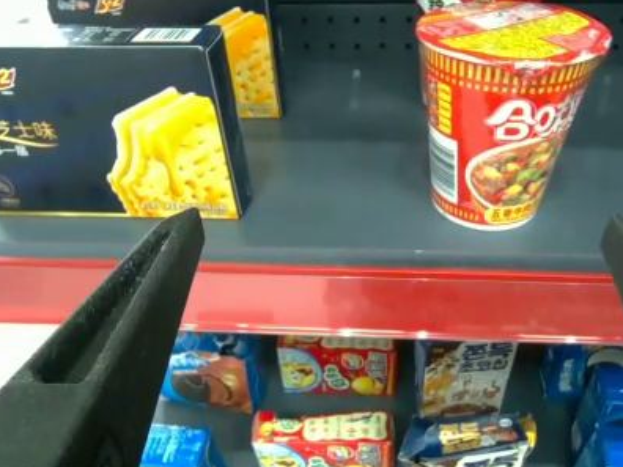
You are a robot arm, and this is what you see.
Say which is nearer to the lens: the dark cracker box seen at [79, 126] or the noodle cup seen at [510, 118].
Closer: the noodle cup

